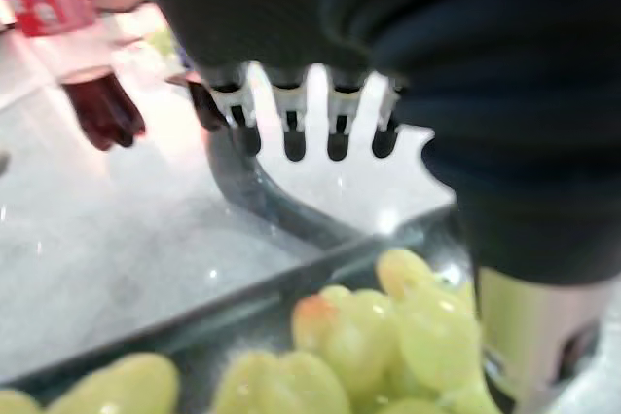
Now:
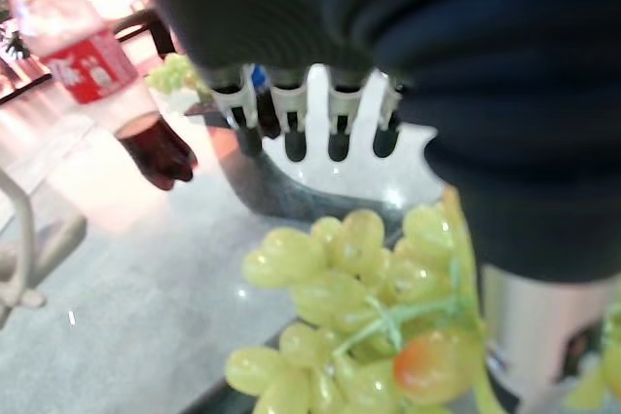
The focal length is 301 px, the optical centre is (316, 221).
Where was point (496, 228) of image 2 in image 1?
on the gripper
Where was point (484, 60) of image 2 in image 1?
on the gripper
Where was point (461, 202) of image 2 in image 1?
on the gripper
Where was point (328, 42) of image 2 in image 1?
on the gripper
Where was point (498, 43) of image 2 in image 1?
on the gripper
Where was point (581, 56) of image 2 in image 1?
on the gripper
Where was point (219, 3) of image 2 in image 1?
on the gripper
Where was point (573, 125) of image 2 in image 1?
on the gripper
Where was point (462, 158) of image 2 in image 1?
on the gripper
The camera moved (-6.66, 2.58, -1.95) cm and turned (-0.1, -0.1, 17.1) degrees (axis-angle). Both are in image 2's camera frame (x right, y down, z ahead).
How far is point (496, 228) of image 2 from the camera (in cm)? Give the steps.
Match in image 1: it moves with the camera, so can't triangulate
Depth ~ 5.5 cm
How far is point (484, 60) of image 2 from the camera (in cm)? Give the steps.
Match in image 1: it moves with the camera, so can't triangulate
Depth ~ 4.4 cm
